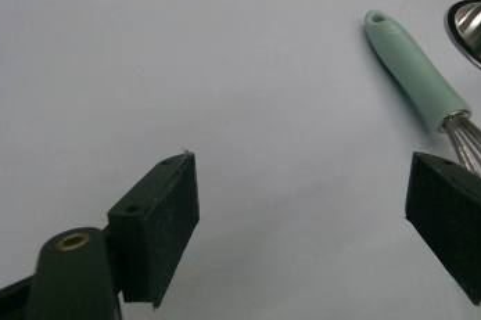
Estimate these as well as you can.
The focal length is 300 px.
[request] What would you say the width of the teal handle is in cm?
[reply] 2.2 centimetres.
